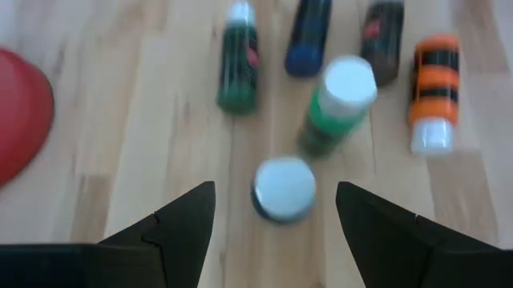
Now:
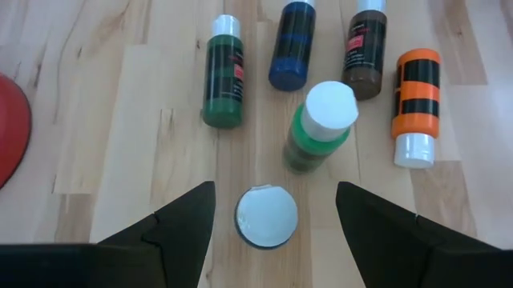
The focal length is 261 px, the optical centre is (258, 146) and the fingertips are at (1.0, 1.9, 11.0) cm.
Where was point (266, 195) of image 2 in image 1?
[284, 167]
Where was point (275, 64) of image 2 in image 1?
[291, 51]
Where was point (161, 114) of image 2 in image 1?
[177, 100]
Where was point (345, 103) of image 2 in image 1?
[364, 79]
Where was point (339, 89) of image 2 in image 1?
[358, 65]
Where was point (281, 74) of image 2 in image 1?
[297, 60]
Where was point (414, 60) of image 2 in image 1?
[433, 45]
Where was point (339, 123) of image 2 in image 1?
[358, 100]
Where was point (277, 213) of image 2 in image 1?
[296, 184]
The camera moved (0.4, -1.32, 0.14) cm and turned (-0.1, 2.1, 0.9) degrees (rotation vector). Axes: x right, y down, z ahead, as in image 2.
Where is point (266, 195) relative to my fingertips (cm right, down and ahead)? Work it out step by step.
In image 1: (284, 167)
Lens distortion: small
Corrected for the turn = (284, 167) rotated by (0.1, -2.1, -0.9) degrees = (275, 166)
Parallax in y = 166 - 195 = -29 px
Pixels from centre = 166 - 146 = 20 px
Depth = (focal length * move down - pixels from centre * move ahead) / parallax = (261 * (-1.32) - 20 * 0.14) / (-29) = (-344.52 - 2.8) / (-29) = -347.32 / (-29) = 12.0 cm
Right of the camera = (x - centre x) * depth / focal length = (266 - 258) * 12.0 / 261 = 0.4 cm
Down from the camera = (y - centre y) * depth / focal length = (195 - 146) * 12.0 / 261 = 2.3 cm
Offset = (right, down, depth) - fingertips = (0.4, 2.3, 12.0) - (1.0, 1.9, 11.0) = (-0.6, 0.4, 1.0) cm
Would the fingertips close on that exact spot? maybe
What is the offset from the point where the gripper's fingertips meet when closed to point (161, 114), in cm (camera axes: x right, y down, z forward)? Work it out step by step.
In image 1: (177, 100)
Lens distortion: small
Corrected for the turn = (177, 100) rotated by (0.1, -2.1, -0.9) degrees = (166, 100)
Parallax in y = 100 - 114 = -14 px
Pixels from centre = 100 - 146 = -46 px
Depth = (focal length * move down - pixels from centre * move ahead) / parallax = (261 * (-1.32) - (-46) * 0.14) / (-14) = (-344.52 - (-6.44)) / (-14) = -338.08 / (-14) = 24.1 cm
Right of the camera = (x - centre x) * depth / focal length = (161 - 258) * 24.1 / 261 = -9.0 cm
Down from the camera = (y - centre y) * depth / focal length = (114 - 146) * 24.1 / 261 = -3.0 cm
Offset = (right, down, depth) - fingertips = (-9.0, -3.0, 24.1) - (1.0, 1.9, 11.0) = (-10.0, -4.9, 13.1) cm
Would the fingertips close on that exact spot? no
